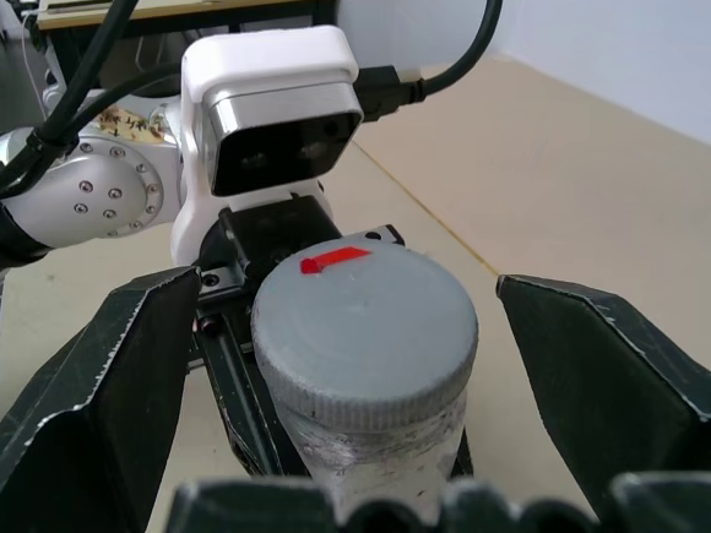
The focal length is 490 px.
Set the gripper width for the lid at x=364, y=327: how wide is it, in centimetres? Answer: 4.6 cm
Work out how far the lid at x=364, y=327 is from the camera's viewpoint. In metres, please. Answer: 0.098 m
